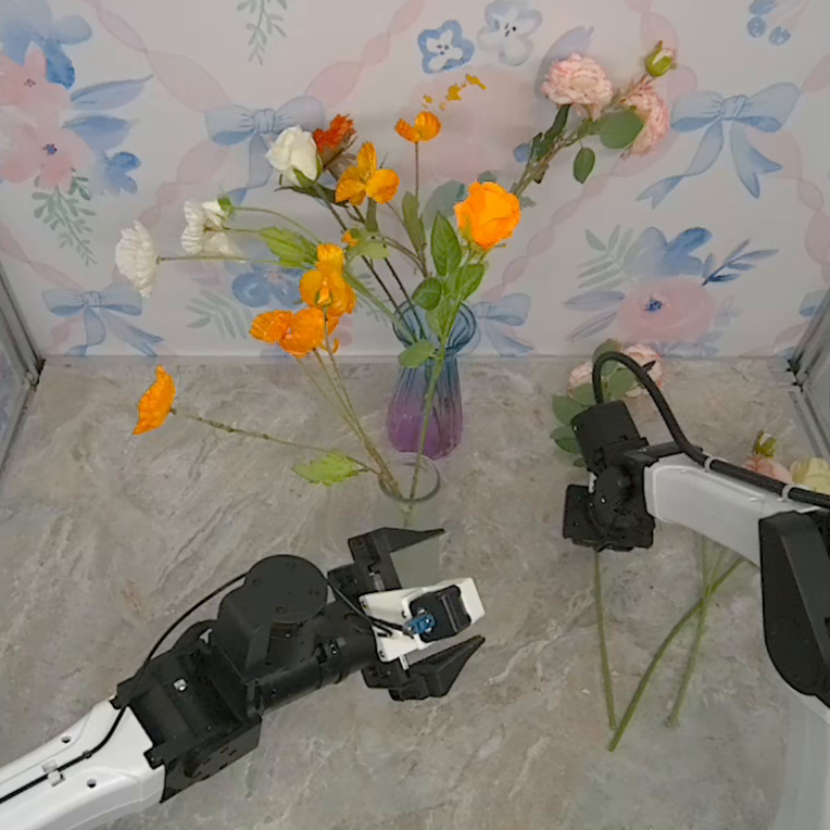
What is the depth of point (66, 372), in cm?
123.4
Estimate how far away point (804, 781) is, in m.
0.619
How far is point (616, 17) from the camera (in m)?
0.888
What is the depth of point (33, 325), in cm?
121.6
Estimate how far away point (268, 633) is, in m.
0.515
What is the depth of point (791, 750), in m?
0.627
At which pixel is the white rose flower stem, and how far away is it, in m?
(291, 151), 0.838 m
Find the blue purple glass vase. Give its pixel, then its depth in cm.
(426, 407), 106.6 cm
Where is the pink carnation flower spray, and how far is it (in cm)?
(629, 115), 93.1 cm
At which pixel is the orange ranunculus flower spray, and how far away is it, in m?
(302, 331), 0.717 m
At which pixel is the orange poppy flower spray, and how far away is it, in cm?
(362, 184), 87.5 cm
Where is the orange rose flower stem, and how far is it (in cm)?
(489, 213), 78.0 cm
